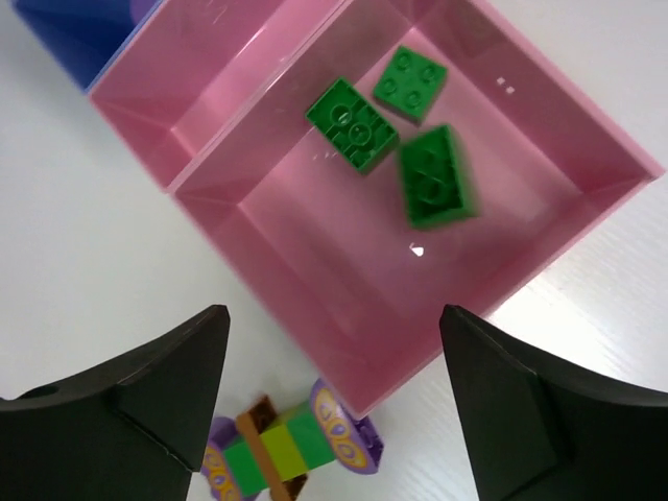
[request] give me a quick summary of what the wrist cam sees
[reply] Looking down past two black gripper fingers at a pink divided bin with green toy bricks in it, on a white surface with a colourful toy beside it and part of a blue container at the top left.
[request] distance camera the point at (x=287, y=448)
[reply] 24.6 cm
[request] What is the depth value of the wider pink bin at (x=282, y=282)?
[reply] 24.2 cm
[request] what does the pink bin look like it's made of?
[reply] Smooth, shiny plastic
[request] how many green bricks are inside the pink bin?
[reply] Three
